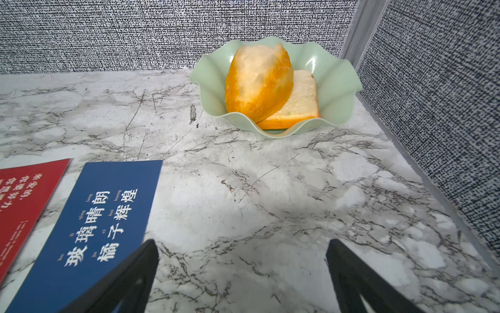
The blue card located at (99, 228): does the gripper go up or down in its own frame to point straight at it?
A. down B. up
A. down
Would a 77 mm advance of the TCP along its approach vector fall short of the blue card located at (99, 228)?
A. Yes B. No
B. No
